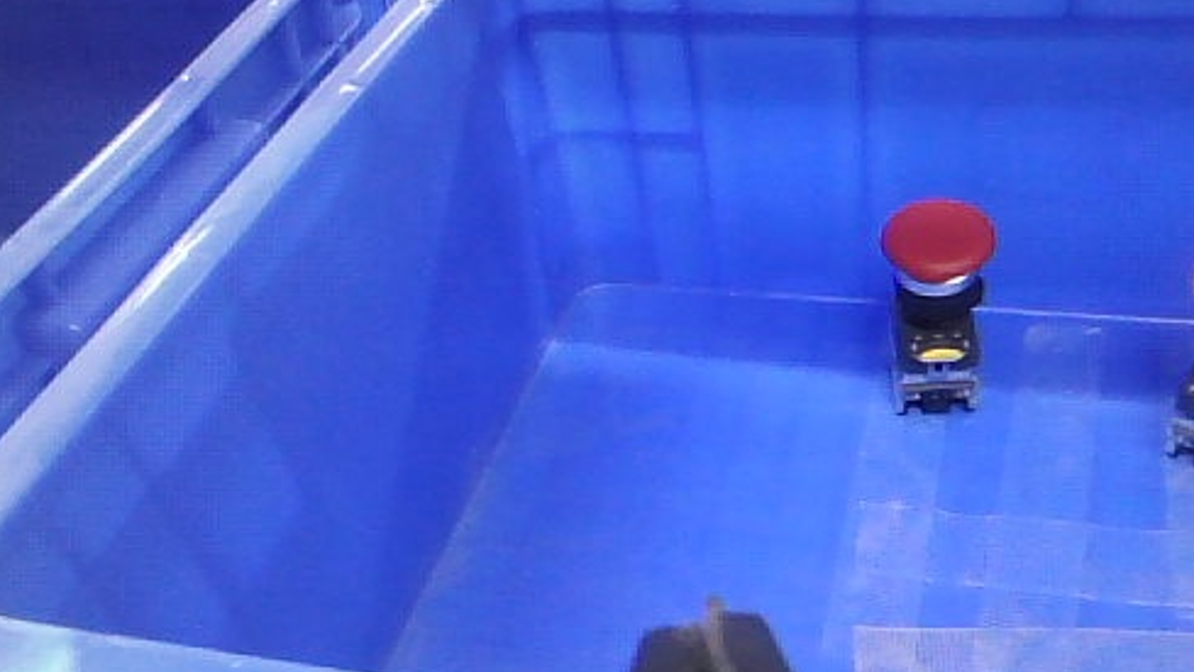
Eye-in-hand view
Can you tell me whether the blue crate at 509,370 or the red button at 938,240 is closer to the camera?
the red button
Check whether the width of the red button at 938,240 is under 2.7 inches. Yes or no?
yes
